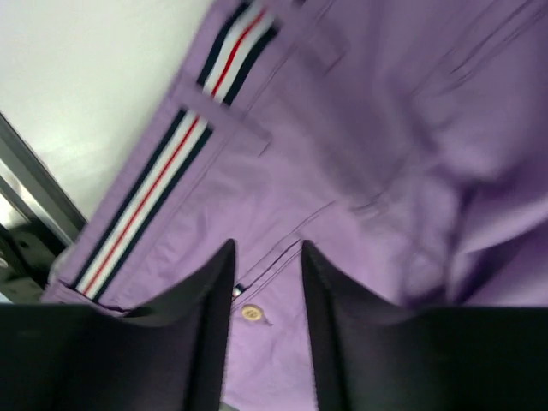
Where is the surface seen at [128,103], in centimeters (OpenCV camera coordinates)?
(-7.5, -5.3, 17.1)

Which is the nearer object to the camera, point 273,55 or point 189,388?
point 189,388

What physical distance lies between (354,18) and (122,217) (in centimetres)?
17.0

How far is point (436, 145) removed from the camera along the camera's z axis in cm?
17.2

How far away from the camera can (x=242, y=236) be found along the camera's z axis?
214mm

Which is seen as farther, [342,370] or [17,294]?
[17,294]

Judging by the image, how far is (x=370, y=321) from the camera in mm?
65

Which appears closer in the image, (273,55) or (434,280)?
(273,55)

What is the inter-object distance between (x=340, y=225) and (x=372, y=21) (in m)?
0.110

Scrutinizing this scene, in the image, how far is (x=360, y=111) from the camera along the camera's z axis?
16.5 cm

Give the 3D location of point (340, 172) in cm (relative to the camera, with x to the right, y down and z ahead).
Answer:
(3.6, -1.9, 18.4)

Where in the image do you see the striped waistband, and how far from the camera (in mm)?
[145, 214], 208 mm

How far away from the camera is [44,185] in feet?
0.670

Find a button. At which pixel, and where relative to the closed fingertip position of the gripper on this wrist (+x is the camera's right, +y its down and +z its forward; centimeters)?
(251, 312), offset (-1.3, 5.6, 8.8)

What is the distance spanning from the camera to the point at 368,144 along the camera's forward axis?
0.570 ft

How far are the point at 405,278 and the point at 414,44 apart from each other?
138 mm

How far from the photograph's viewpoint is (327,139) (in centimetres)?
17.4

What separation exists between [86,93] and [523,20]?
203 mm

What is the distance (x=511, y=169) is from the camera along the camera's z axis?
6.80 inches
